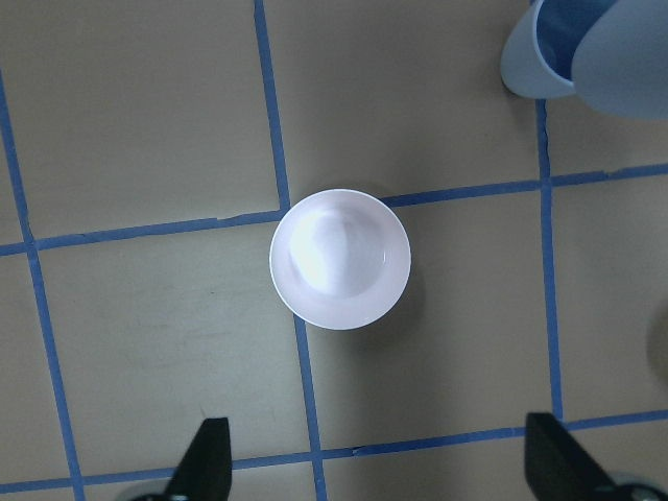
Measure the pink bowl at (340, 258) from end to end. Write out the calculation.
Physical span: about 12.1 cm
Edge pixels: (268, 259), (411, 259)
Span in pixels = 411 - 268 = 143 px
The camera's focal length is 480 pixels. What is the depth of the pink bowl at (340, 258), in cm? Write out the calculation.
Distance = focal length * physical span / span in pixels = 480 * 12.1 / 143 = 40.6 cm
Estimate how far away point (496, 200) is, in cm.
44.6
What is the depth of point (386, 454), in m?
0.480
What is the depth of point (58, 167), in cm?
44.0
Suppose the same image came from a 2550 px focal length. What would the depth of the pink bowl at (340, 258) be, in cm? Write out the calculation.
Distance = focal length * physical span / span in pixels = 2550 * 12.1 / 143 = 215.8 cm
